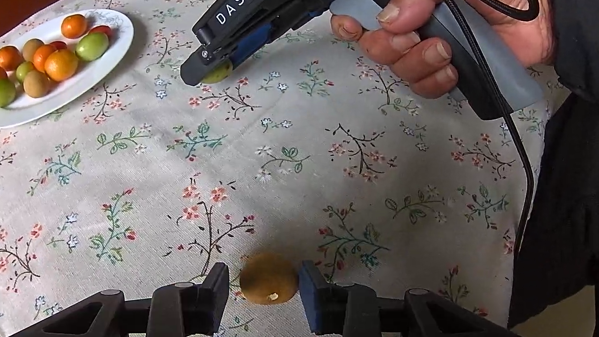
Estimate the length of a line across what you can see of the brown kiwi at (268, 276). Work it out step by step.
Actual span ≈ 2.3 cm
Edges: (268, 252), (268, 304)
Apparent span = 304 - 252 = 52 px
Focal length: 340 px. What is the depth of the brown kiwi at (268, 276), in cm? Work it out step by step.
Depth = focal length * actual span / apparent span = 340 * 2.3 / 52 = 15.0 cm
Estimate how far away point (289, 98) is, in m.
0.27
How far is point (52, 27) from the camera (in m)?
0.33
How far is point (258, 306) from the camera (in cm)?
17.6
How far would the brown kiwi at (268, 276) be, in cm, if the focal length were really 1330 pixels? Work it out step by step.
Depth = focal length * actual span / apparent span = 1330 * 2.3 / 52 = 58.8 cm
